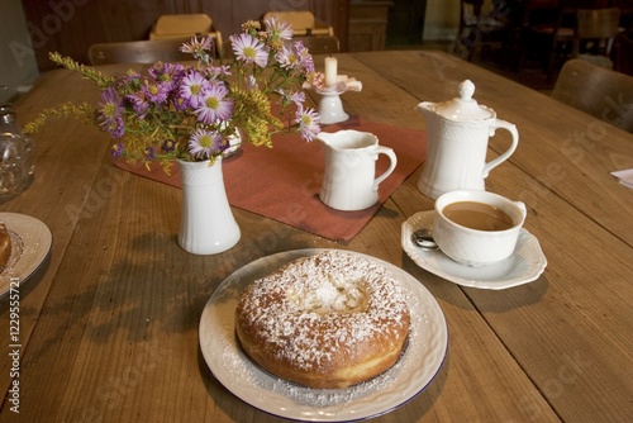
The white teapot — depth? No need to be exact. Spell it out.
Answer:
thirty-five inches
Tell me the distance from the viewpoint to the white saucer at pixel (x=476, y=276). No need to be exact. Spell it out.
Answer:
thirty inches
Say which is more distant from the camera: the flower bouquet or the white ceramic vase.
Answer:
the white ceramic vase
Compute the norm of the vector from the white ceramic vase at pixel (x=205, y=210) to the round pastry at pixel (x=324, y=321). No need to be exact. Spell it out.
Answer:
nine inches
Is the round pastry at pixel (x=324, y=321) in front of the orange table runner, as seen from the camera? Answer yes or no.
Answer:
yes
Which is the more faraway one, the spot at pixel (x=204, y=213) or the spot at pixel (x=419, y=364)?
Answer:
the spot at pixel (x=204, y=213)
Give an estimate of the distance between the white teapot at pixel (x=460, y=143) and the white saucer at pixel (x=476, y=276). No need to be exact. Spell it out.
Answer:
nine inches
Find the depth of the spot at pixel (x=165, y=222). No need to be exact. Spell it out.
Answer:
thirty-five inches
